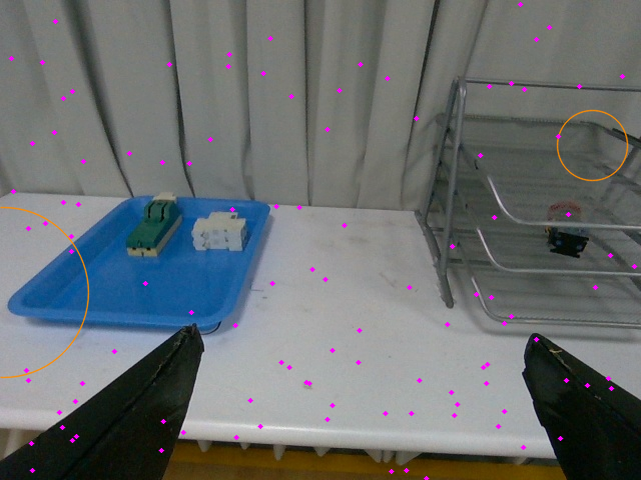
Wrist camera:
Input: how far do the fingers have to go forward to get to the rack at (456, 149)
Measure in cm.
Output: 40.9 centimetres
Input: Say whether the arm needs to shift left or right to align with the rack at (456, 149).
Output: right
